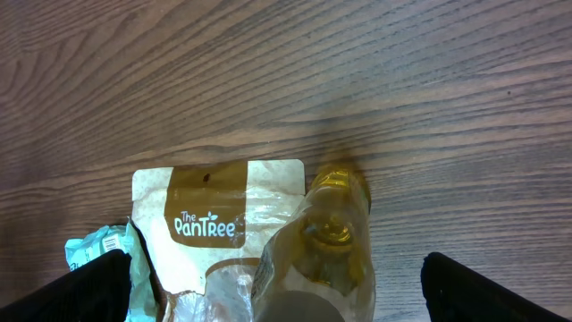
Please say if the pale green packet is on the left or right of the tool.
Left.
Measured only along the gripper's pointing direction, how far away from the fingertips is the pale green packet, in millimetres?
126 millimetres.
